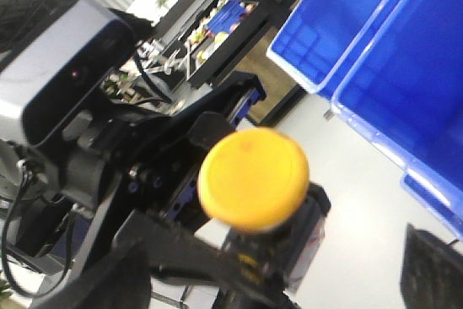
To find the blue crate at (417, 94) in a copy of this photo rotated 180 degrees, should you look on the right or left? Left.
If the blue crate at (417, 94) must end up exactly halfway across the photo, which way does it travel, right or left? Left.
